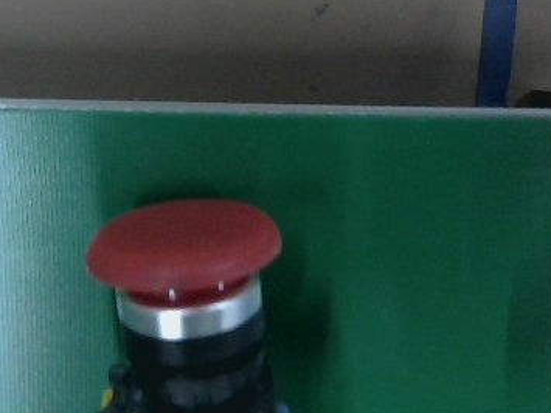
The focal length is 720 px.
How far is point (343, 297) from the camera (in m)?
0.168
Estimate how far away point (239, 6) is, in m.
0.225
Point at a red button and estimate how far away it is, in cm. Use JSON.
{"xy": [179, 247], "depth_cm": 14.3}
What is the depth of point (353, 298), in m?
0.168
